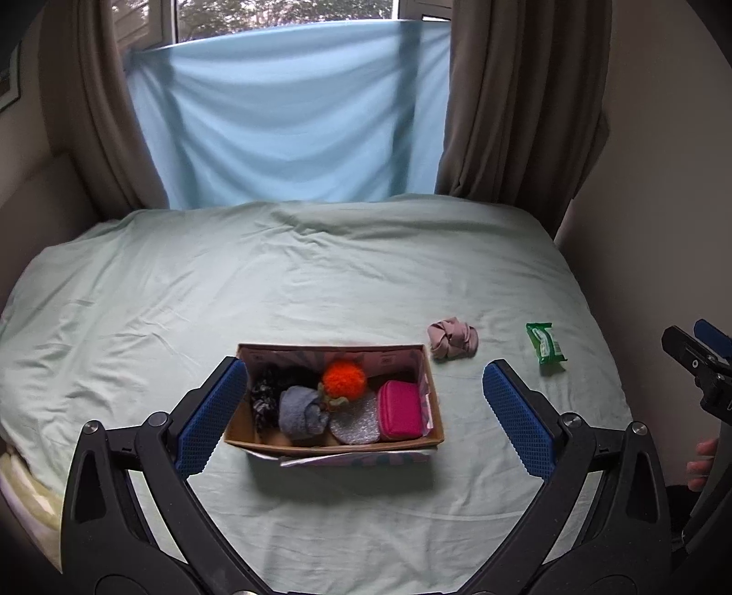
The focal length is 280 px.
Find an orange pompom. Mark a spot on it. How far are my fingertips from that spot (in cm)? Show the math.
Where the fingertips would meet: at (365, 355), depth ≈ 13.1 cm
Orange pompom: at (344, 379), depth ≈ 41.8 cm
Forward = object depth - fingertip depth = 41.8 - 13.1 = 28.7 cm
Right of the fingertips ≈ -3.3 cm
Down from the fingertips ≈ 11.5 cm
Distance = sqrt(forward^2 + right^2 + down^2) = sqrt(28.7^2 + (-3.3)^2 + 11.5^2) = 31.1 cm
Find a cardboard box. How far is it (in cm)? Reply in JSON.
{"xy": [402, 362], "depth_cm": 47.1}
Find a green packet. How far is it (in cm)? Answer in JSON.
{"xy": [547, 350], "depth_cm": 48.1}
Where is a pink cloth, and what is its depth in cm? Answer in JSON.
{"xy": [453, 338], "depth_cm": 51.4}
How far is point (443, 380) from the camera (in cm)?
49.2
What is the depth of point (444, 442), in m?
0.409
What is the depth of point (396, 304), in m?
0.611
